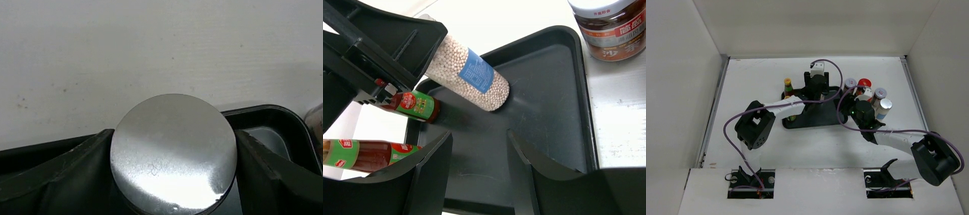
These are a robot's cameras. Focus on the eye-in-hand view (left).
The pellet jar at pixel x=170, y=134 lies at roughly 13.4cm from the camera.
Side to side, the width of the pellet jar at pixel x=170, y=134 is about 5.6cm.
